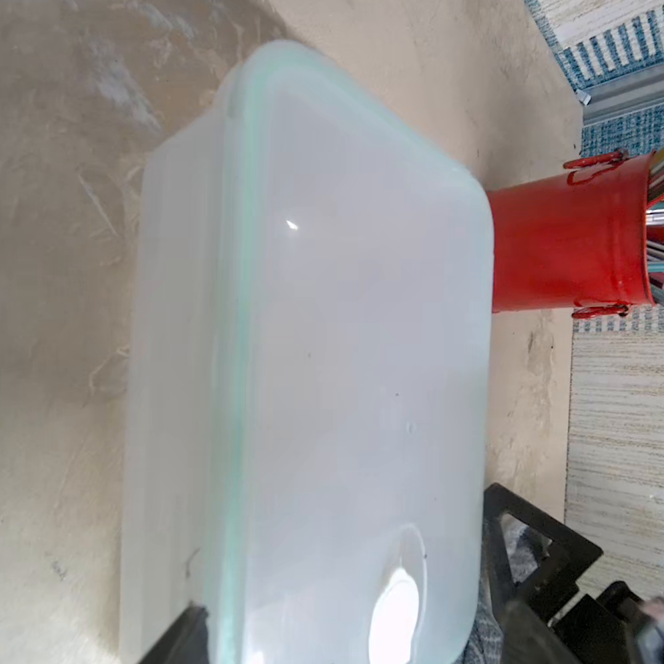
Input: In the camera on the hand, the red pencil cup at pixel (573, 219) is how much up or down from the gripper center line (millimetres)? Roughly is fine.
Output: 38 millimetres up.
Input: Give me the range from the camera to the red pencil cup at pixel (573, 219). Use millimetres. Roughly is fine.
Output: Roughly 297 millimetres.
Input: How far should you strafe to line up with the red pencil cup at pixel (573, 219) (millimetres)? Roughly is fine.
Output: 143 millimetres right.
